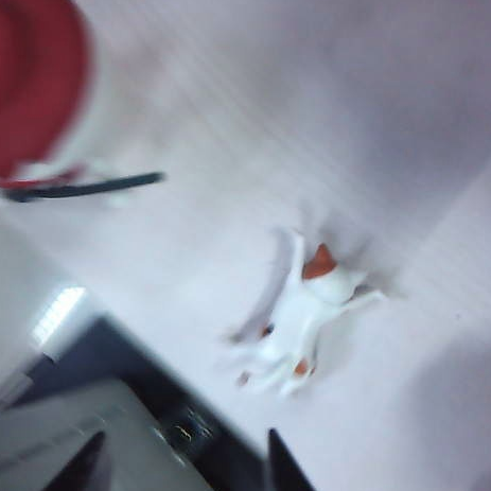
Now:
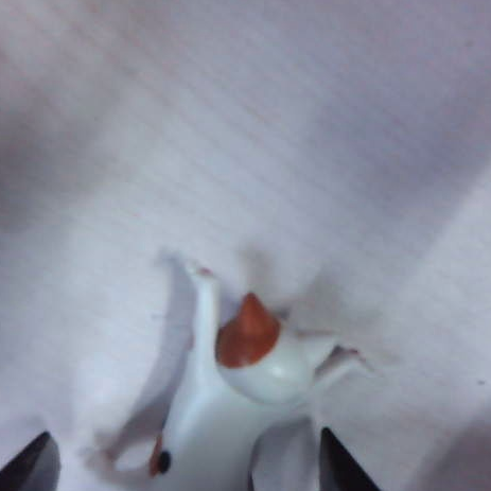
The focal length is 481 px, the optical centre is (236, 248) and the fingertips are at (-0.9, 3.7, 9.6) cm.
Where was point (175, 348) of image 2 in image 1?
[277, 280]
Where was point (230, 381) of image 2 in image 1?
[308, 286]
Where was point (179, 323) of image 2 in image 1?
[281, 267]
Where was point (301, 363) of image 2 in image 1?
[347, 281]
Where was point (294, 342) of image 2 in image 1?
[344, 270]
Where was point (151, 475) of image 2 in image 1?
[262, 334]
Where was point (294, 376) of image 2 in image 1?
[342, 287]
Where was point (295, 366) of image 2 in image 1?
[343, 281]
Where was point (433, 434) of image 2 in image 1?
[426, 345]
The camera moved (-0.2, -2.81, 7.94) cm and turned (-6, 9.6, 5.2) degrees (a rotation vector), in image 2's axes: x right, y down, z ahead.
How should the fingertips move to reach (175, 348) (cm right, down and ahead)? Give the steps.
Match in image 1: (277, 280)
Lens distortion: small
With the camera's turn undone = (277, 280) rotated by (6, -9.6, -5.2) degrees = (197, 229)
Shift in y = 229 − 348 = -119 px
Pixels from centre = 229 − 248 = -19 px
Depth = (focal length × move down − pixels from centre × move ahead) / shift = (481 × (-2.81) − (-19) × 7.94) / (-119) = (-1351.61 − (-150.86)) / (-119) = -1200.75 / (-119) = 10.1 cm
Right of the camera = (x − centre x) × depth / focal length = (175 − 236) × 10.1 / 481 = -1.3 cm
Down from the camera = (y − centre y) × depth / focal length = (348 − 248) × 10.1 / 481 = 2.1 cm
From the fingertips = (right, down, depth) − fingertips = (-1.3, 2.1, 10.1) − (-0.9, 3.7, 9.6) = (-0.4, -1.6, 0.5) cm
Between the fingers? maybe
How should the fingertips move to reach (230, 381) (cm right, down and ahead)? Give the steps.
Match in image 1: (308, 286)
Lens distortion: small
With the camera's turn undone = (308, 286) rotated by (6, -9.6, -5.2) degrees = (228, 232)
Shift in y = 232 − 381 = -149 px
Pixels from centre = 232 − 248 = -16 px
Depth = (focal length × move down − pixels from centre × move ahead) / shift = (481 × (-2.81) − (-16) × 7.94) / (-149) = (-1351.61 − (-127.04)) / (-149) = -1224.57 / (-149) = 8.2 cm
Right of the camera = (x − centre x) × depth / focal length = (230 − 236) × 8.2 / 481 = -0.1 cm
Down from the camera = (y − centre y) × depth / focal length = (381 − 248) × 8.2 / 481 = 2.3 cm
From the fingertips = (right, down, depth) − fingertips = (-0.1, 2.3, 8.2) − (-0.9, 3.7, 9.6) = (0.8, -1.4, -1.4) cm
Between the fingers? no
